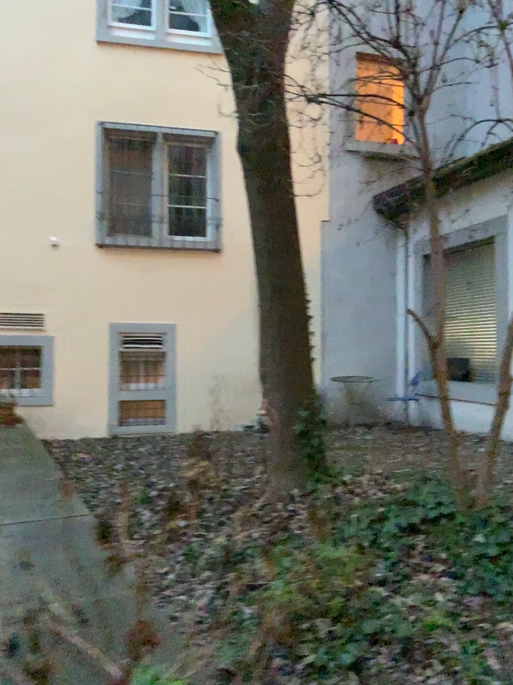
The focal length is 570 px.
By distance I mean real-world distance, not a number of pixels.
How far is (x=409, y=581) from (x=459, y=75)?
233 centimetres

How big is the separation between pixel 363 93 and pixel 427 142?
118 cm

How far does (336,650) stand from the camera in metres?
2.11

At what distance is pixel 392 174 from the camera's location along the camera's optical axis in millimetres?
3826

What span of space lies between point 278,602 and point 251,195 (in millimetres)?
2464

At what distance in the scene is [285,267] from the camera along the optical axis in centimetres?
371

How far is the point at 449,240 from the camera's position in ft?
12.2

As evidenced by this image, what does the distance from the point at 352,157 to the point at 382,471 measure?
2002 mm

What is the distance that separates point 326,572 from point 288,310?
1.70 meters

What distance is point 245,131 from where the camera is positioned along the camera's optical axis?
11.1 ft

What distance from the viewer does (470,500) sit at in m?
3.08

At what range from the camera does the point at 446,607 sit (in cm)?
235

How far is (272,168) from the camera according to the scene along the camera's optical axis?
142 inches

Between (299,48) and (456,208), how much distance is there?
4.55ft

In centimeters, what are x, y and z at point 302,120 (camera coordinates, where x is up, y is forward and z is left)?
(133, 353, -29)

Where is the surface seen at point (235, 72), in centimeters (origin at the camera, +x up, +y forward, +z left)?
(140, 304, 11)

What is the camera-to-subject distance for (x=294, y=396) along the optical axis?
145 inches

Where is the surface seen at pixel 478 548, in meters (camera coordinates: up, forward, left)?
(-1.02, 2.72, -1.07)
